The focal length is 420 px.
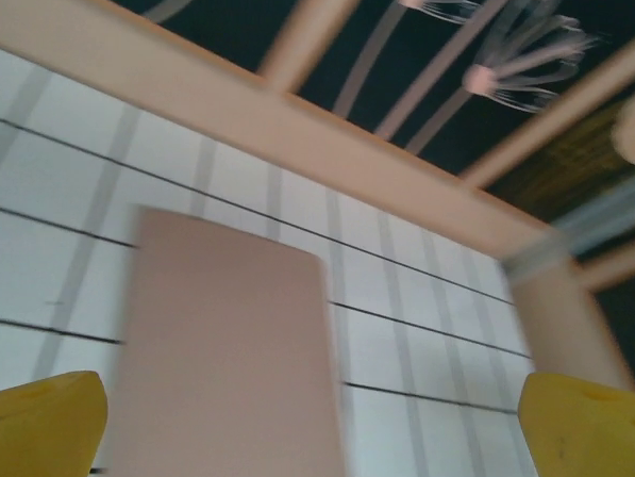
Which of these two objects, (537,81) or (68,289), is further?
(537,81)

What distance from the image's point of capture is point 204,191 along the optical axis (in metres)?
0.51

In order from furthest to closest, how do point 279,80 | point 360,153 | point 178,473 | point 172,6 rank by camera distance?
point 360,153, point 279,80, point 172,6, point 178,473

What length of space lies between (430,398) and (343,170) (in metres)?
0.34

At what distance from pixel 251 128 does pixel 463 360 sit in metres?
0.45

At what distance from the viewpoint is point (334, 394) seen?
462mm

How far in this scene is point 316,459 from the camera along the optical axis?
411 millimetres

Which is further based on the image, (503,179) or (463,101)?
(503,179)

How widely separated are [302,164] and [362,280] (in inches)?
7.44

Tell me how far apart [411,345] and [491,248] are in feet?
1.14

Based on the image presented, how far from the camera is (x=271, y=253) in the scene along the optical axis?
0.52m

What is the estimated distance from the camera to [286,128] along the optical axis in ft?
1.85

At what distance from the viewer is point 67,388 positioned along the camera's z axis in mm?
80

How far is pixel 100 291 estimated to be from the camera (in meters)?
0.38

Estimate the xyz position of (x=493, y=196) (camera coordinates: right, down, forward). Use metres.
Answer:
(0.291, -0.070, 0.703)

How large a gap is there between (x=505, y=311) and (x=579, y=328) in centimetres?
12.1

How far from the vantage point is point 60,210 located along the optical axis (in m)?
0.40

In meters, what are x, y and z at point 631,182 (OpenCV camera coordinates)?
(0.514, -0.091, 0.697)

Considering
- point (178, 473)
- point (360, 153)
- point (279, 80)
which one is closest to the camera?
point (178, 473)

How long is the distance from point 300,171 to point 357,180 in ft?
0.30

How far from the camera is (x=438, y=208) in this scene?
718 millimetres

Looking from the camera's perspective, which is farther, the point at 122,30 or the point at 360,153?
the point at 360,153

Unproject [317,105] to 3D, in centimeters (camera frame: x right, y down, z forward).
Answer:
(0.0, -17.0, 54.1)
